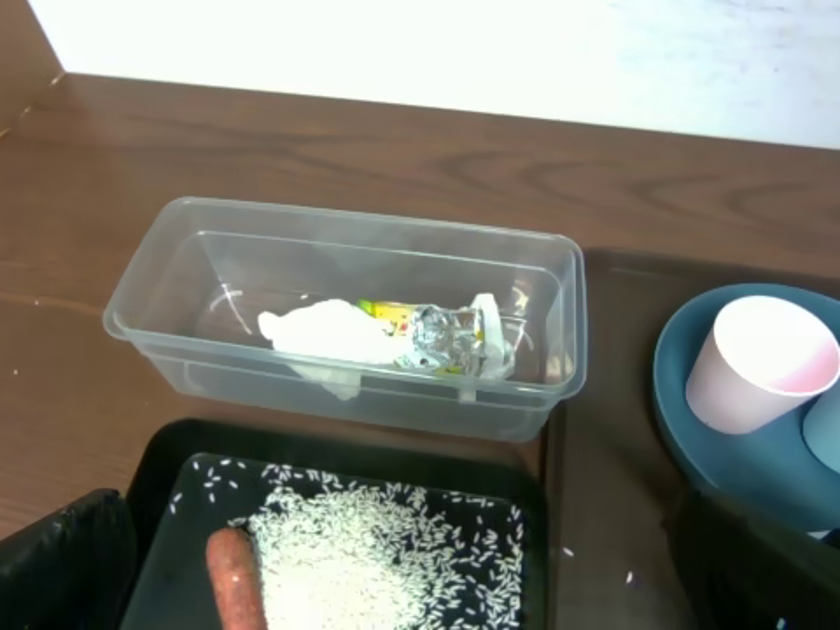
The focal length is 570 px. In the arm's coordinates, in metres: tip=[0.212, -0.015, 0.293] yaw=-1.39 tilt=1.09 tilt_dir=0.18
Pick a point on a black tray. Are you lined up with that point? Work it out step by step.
Black tray: pixel (165, 490)
Where the gripper would land if lowered vertically: below the picture
Gap right in the picture ≈ -0.160 m
Gap up in the picture ≈ 0.104 m
Picture right, in the arm's axes = (cos(yaw), sin(yaw)) = (cos(-1.39), sin(-1.39)) = (0.180, -0.984)
Picture up, in the arm's axes = (-sin(yaw), cos(yaw)) = (0.984, 0.180)
Move = gap right × picture right + gap up × picture up = -0.160 × (0.180, -0.984) + 0.104 × (0.984, 0.180) = (0.074, 0.176) m
Target = tip + move = (0.212, -0.015) + (0.074, 0.176) = (0.286, 0.161) m
Length of the move = √(0.074² + 0.176²) = 0.191 m
Lined up (within 0.02 m)? 0.191 ≥ 0.02, so no
